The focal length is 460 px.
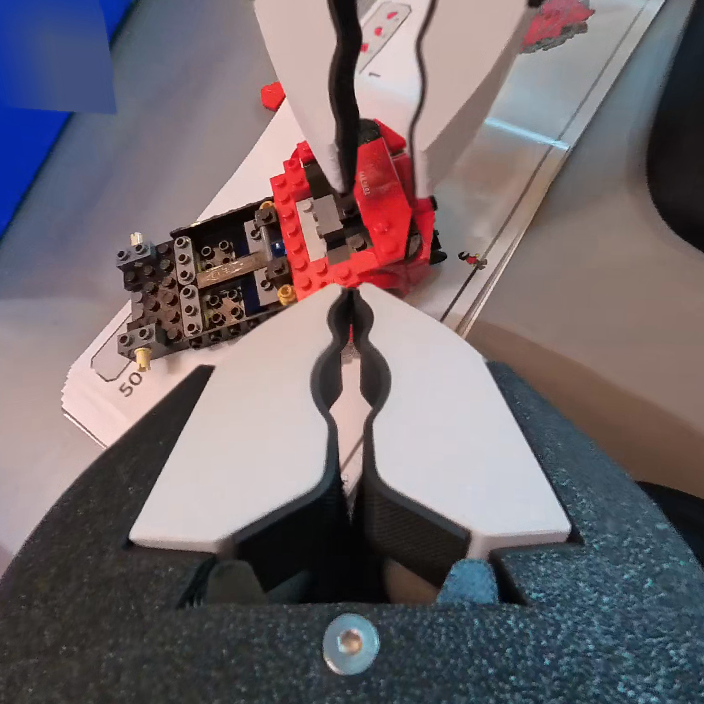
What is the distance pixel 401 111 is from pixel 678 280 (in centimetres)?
13.3

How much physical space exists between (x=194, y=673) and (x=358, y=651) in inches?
0.70

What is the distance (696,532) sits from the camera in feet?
0.408

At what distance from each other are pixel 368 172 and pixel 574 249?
0.082 meters

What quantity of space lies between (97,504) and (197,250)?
5.83 inches

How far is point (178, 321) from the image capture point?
187 mm

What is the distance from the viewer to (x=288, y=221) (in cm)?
18.1

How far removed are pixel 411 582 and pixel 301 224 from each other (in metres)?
0.128

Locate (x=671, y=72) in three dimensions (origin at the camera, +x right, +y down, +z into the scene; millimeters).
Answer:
(126, -111, 176)

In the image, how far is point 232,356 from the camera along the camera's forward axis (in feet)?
0.322

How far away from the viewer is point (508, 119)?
19.2 centimetres

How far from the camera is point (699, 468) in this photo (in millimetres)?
142

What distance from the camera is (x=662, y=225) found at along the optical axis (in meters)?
0.166

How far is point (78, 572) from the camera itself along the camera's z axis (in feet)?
0.206

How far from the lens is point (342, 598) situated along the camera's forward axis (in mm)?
150

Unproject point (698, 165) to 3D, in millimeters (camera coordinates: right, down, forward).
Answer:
(118, -64, 155)

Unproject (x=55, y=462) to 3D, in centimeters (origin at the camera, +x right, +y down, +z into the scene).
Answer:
(-11.8, 4.3, 18.7)
